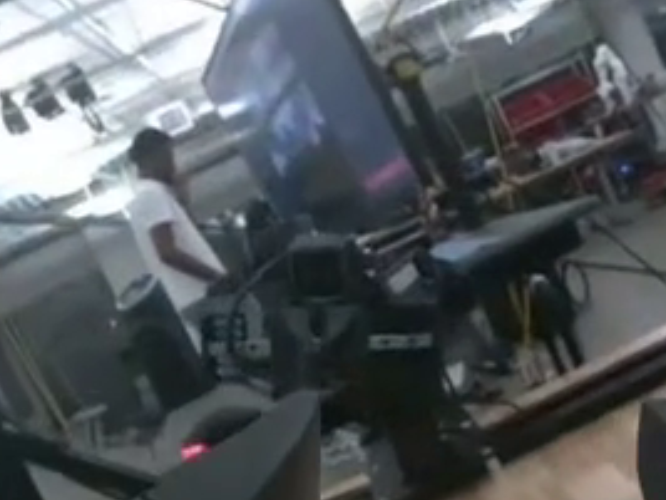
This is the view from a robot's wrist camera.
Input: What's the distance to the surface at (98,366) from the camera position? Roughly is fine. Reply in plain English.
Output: Estimated at 484 cm.
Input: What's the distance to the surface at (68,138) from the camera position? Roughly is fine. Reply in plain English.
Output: Estimated at 503 cm.
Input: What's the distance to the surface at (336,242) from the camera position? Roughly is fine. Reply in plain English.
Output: Estimated at 66 cm.
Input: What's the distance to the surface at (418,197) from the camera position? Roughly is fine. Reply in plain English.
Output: Estimated at 110 cm.
